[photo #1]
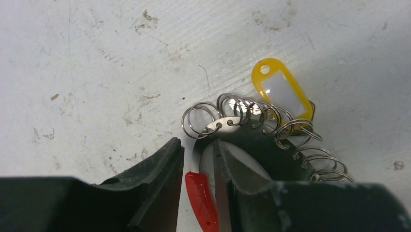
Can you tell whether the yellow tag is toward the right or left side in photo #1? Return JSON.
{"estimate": "right"}
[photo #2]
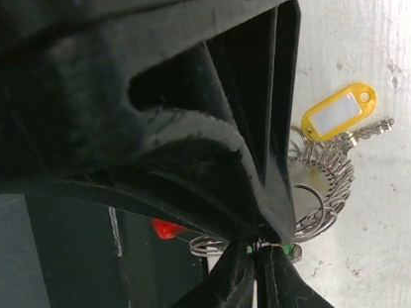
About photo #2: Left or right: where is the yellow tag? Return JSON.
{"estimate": "right"}
